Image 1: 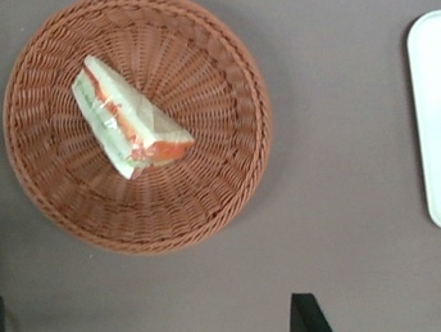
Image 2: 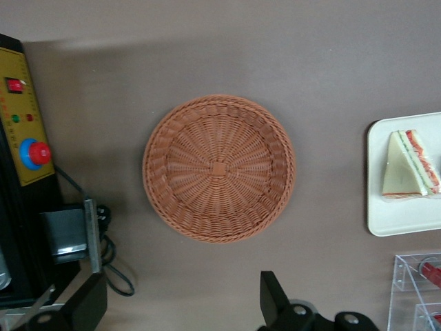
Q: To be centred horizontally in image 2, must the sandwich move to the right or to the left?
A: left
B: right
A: A
